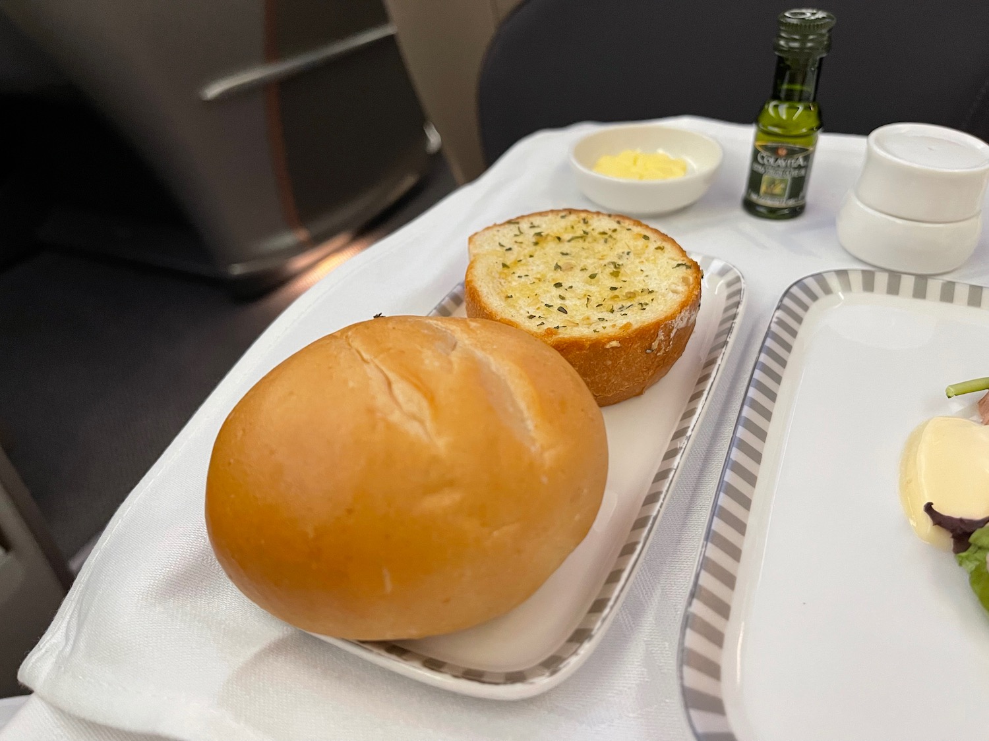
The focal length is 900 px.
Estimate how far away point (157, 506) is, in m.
0.295
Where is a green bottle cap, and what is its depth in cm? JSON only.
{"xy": [804, 31], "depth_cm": 35.3}
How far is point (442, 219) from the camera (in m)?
0.439
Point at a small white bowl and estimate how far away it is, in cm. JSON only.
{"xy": [645, 189], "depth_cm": 40.5}
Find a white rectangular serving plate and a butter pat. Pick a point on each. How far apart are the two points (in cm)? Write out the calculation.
White rectangular serving plate: pixel (608, 541), depth ≈ 27.0 cm
Butter pat: pixel (641, 165), depth ≈ 42.2 cm
Offset across the image ≈ 15.2 cm
Depth offset = 42.2 - 27.0 = 15.2 cm
Distance = sqrt(offset across the image^2 + depth offset^2) = sqrt(15.2^2 + 15.2^2) = 21.5 cm
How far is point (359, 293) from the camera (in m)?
0.386
